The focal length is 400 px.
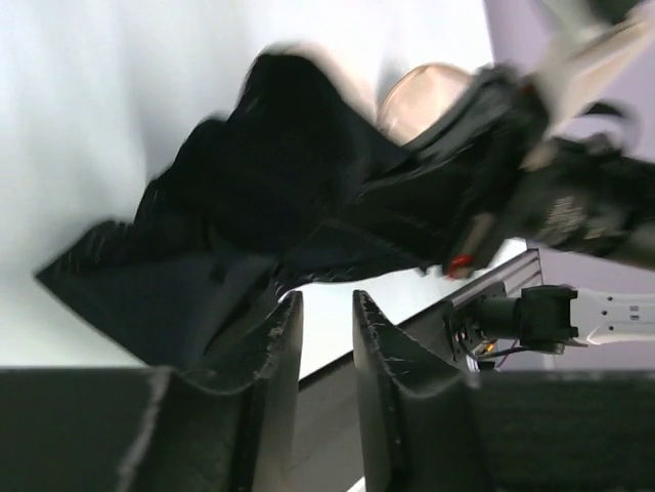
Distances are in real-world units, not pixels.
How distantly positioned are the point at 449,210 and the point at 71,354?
243mm

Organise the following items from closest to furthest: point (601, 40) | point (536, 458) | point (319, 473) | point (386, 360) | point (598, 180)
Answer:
point (536, 458) < point (386, 360) < point (601, 40) < point (598, 180) < point (319, 473)

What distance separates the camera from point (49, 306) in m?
0.24

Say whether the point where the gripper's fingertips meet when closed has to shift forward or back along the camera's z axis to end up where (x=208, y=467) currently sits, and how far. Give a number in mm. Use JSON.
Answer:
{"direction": "back", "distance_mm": 98}

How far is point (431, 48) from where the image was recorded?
1.926ft

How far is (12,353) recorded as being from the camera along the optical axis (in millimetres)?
225

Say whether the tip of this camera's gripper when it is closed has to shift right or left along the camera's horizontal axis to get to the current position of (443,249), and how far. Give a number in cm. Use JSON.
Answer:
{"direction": "right", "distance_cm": 6.7}

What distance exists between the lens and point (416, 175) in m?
0.21

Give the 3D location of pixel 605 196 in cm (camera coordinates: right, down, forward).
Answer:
(13.5, -2.6, 19.5)

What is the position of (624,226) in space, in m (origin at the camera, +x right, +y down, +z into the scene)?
(0.149, -0.012, 0.200)

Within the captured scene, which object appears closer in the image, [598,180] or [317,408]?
[598,180]

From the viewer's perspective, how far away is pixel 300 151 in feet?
0.70

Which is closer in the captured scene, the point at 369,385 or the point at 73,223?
the point at 369,385

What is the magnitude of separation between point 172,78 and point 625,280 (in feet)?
2.74

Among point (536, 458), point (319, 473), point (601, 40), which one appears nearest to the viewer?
point (536, 458)

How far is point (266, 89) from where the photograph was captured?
0.20 meters

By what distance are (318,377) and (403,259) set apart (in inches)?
7.36

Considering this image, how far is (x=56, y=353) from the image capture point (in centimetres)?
24.0

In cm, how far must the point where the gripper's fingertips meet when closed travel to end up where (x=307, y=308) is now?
23.8

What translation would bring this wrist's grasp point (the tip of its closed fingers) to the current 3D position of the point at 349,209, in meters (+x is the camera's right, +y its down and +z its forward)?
(0.013, -0.041, 0.085)

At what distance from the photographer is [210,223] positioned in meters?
0.25

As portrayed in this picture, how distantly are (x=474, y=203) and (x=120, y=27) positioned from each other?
26.9 centimetres

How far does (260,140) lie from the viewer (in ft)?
0.71

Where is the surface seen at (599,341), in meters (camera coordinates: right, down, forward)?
(0.319, 0.110, 0.470)

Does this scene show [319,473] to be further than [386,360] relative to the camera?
Yes

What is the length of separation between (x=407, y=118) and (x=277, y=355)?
0.43 metres

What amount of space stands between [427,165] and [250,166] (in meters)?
0.10
